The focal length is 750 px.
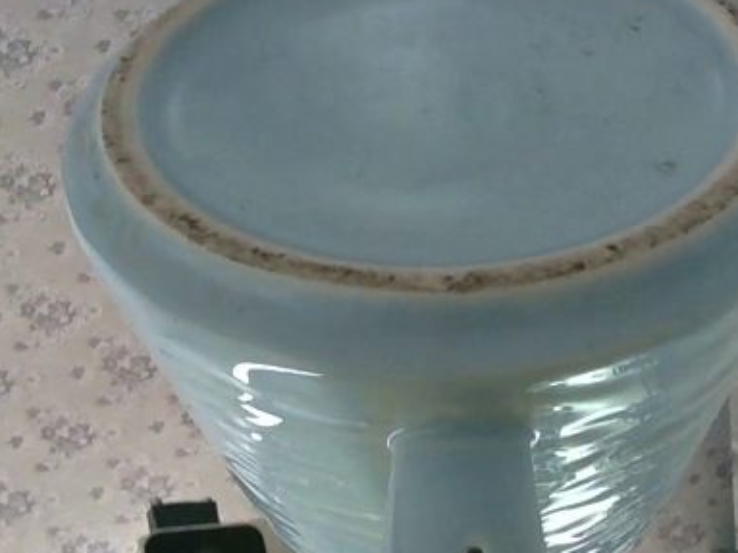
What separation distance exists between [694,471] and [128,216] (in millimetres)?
748

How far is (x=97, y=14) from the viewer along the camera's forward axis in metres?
0.70

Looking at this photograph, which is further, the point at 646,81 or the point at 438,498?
the point at 646,81

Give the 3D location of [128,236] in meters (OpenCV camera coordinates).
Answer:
(-0.028, -0.005, 0.093)

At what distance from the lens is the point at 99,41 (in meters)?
0.71

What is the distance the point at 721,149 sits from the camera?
9.2 centimetres

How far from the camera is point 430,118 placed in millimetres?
109

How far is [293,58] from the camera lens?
11.7cm

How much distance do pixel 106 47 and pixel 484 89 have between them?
667mm

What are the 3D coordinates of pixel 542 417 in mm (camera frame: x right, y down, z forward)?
(19, 16, 81)

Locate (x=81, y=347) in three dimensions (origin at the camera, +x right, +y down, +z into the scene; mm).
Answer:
(-262, 67, 724)

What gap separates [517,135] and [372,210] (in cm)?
2.4

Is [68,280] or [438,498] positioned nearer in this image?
[438,498]

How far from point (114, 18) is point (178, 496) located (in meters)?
0.44

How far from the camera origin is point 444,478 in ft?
0.25

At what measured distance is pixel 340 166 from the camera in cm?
10.5

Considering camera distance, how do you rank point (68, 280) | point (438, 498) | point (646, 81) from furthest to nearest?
point (68, 280), point (646, 81), point (438, 498)

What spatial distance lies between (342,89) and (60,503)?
0.72 m

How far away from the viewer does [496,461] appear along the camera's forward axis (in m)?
0.08

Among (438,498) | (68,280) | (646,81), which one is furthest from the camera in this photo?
(68,280)

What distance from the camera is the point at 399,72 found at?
4.52 inches

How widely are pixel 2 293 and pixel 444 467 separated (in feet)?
2.39

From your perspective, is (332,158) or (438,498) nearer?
(438,498)
